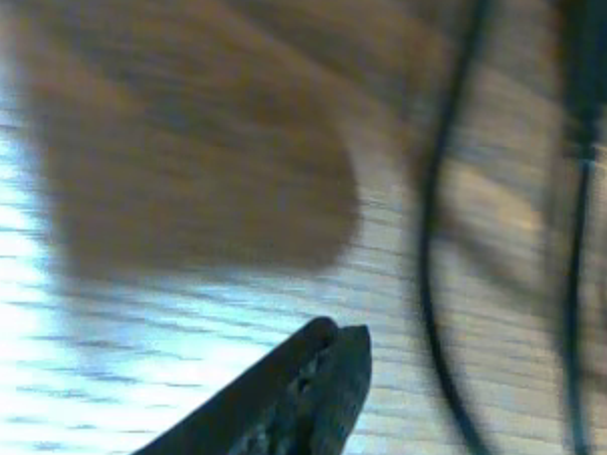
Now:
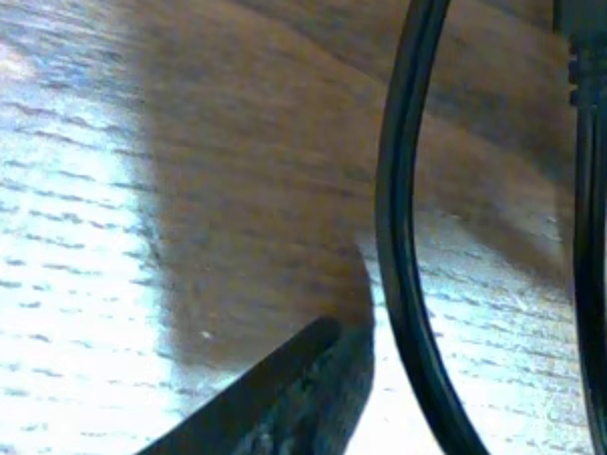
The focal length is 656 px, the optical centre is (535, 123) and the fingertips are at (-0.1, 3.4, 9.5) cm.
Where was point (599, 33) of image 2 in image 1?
[590, 105]
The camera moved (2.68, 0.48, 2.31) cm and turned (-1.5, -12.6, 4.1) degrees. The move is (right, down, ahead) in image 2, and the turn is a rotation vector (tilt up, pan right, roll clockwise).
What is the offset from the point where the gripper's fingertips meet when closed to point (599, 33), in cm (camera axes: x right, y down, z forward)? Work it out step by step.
In image 1: (590, 105)
Lens distortion: small
Corrected for the turn = (590, 105) rotated by (1.5, 12.6, -4.1) degrees = (738, 77)
Disparity in x = 738 − 599 = 139 px
Pixels from centre = 738 − 535 = 203 px
Depth = (focal length × move right − pixels from centre × move ahead) / disparity = (656 × 2.68 − 203 × 2.31) / 139 = (1758.08 − 468.93) / 139 = 1289.15 / 139 = 9.3 cm
Right of the camera = (x − centre x) × depth / focal length = (599 − 535) × 9.3 / 656 = 0.9 cm
Down from the camera = (y − centre y) × depth / focal length = (33 − 123) × 9.3 / 656 = -1.3 cm
Offset = (right, down, depth) − fingertips = (0.9, -1.3, 9.3) − (-0.1, 3.4, 9.5) = (1.0, -4.7, -0.2) cm
Is that point where the fingertips would close? no
